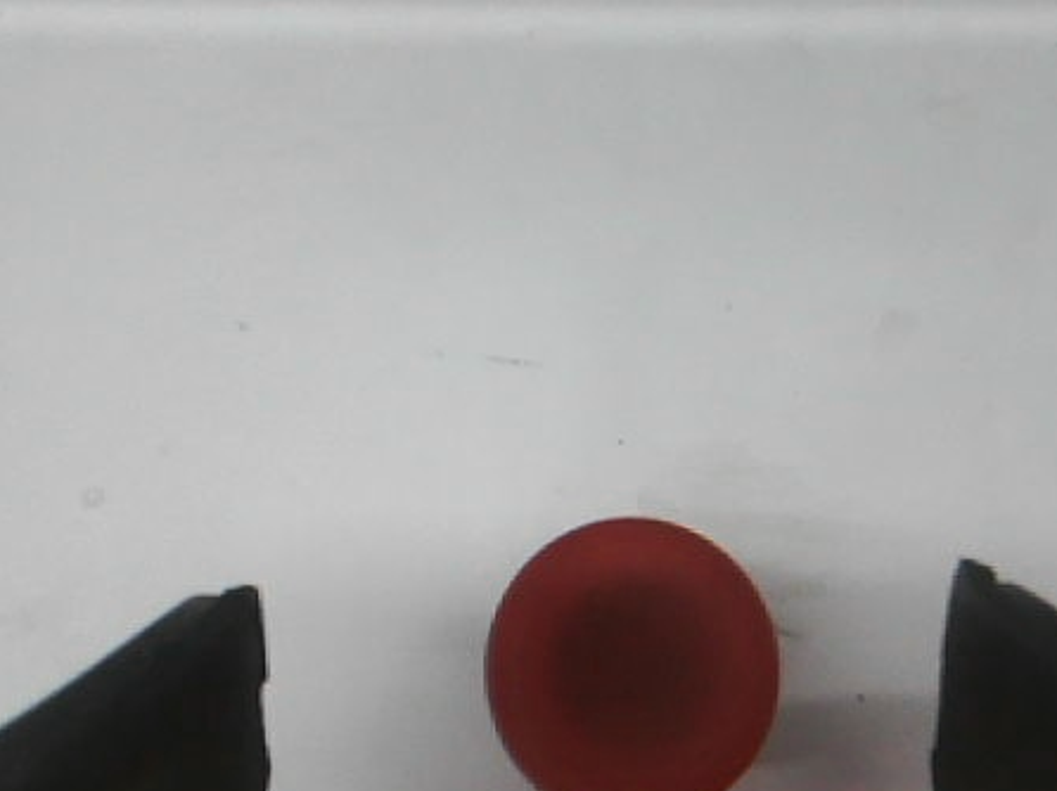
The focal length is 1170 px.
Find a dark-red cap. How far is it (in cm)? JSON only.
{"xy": [633, 669], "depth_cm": 14.4}
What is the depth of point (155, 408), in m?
0.221
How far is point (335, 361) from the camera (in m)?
0.226
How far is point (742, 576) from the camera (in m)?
0.149
